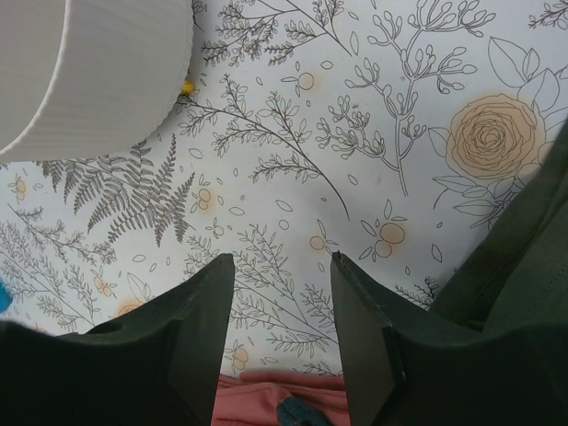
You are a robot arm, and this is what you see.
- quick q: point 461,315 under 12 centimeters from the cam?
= no
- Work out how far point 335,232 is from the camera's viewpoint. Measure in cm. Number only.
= 20.3
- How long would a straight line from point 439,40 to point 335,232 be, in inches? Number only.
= 4.3
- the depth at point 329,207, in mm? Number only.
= 202
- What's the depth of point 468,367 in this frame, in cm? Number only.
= 4.4
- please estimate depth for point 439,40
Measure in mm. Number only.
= 169
